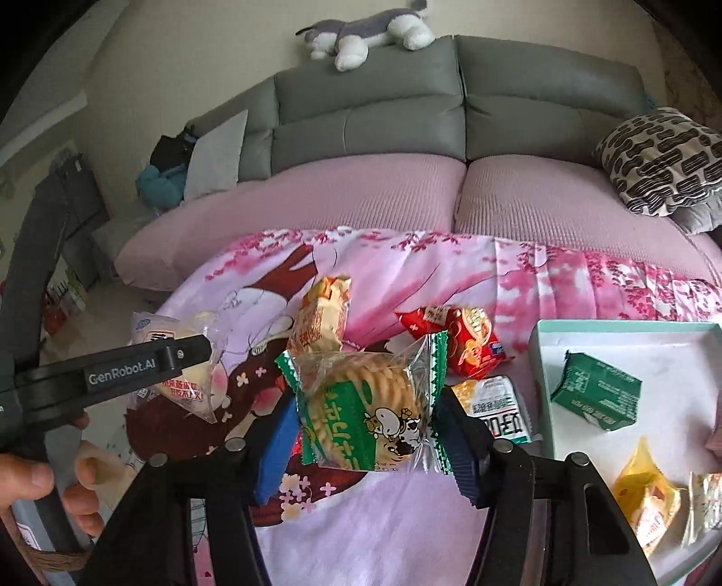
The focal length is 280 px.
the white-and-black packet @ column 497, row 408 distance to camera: 16cm
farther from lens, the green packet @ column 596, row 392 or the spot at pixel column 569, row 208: the spot at pixel column 569, row 208
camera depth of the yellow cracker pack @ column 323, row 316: 22cm
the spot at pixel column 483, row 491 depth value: 6cm
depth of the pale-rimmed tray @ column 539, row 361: 17cm
